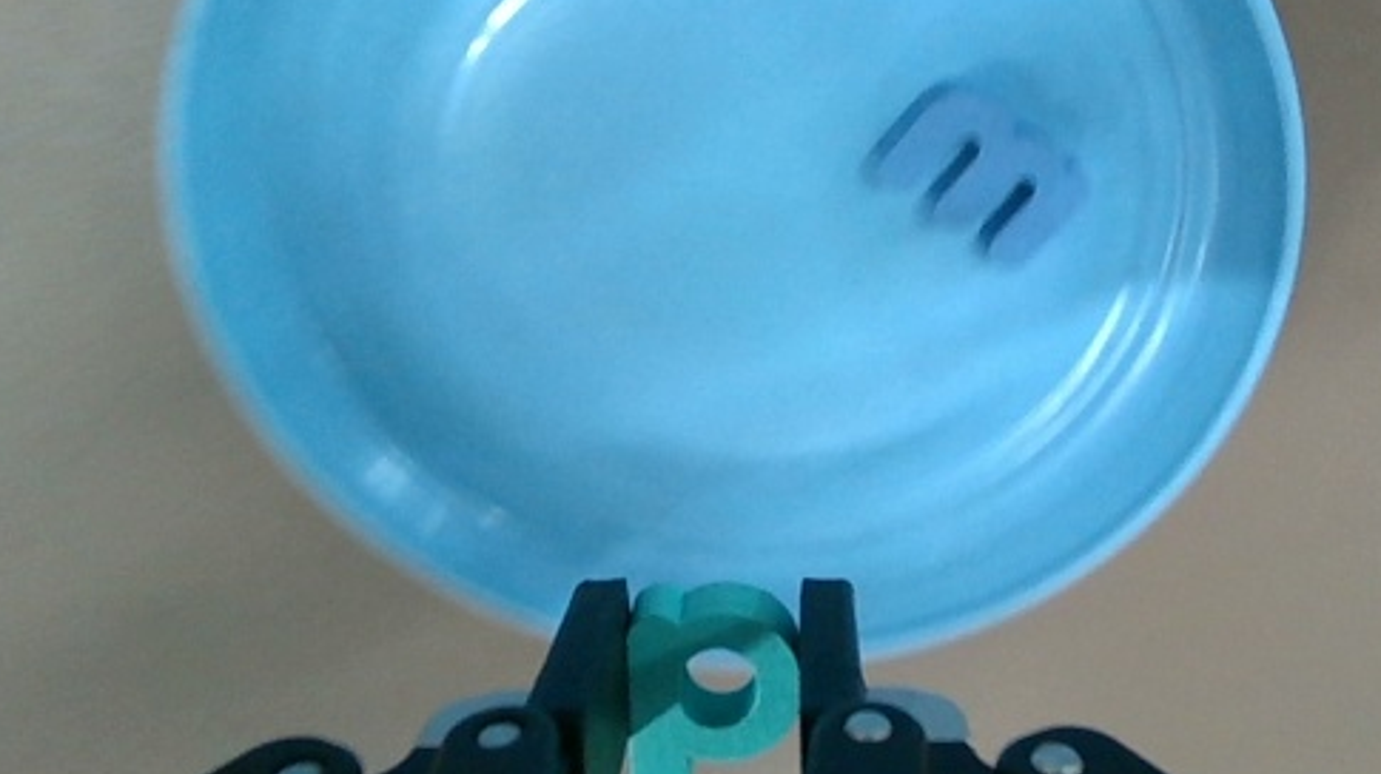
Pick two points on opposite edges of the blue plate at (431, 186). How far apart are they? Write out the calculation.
True size ≈ 19.0 cm
Edges: (165, 103), (1303, 191)
Size in the image = √((1303 - 165)² + (191 - 103)²) = 1141 px
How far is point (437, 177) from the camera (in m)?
0.21
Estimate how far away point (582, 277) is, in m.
0.22
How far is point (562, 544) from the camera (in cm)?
24.0
